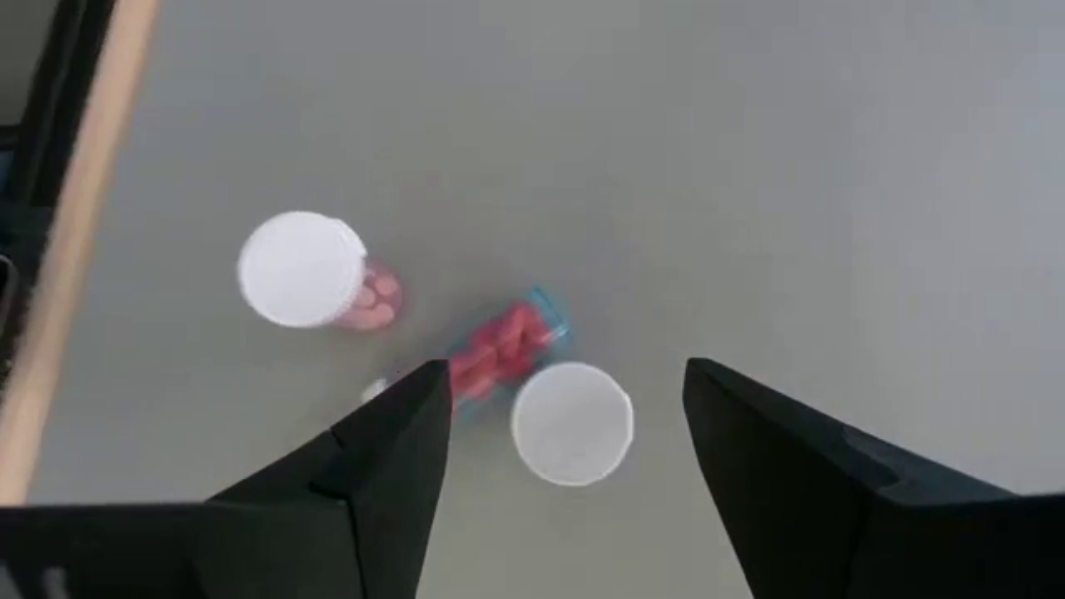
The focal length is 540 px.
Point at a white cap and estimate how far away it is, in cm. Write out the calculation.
Pixel: (302, 265)
Endpoints: (238, 269), (363, 269)
Size in the image = 363 - 238 = 125 px
True size ≈ 2.7 cm
Depth = focal length × true size / size in the image = 540 × 2.7 / 125 = 11.7 cm
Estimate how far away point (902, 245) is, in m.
0.18
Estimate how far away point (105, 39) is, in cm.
19.0
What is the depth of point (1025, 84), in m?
0.19
